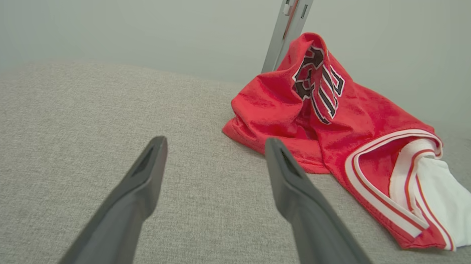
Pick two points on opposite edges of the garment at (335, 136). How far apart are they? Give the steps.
Real size ≈ 27.5 cm
Endpoints: (260, 75), (468, 244)
Apparent size = sqrt((468 - 260)^2 + (244 - 75)^2) = 268 px
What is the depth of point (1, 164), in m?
0.217
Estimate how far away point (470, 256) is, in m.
0.219
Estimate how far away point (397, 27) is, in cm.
66.9
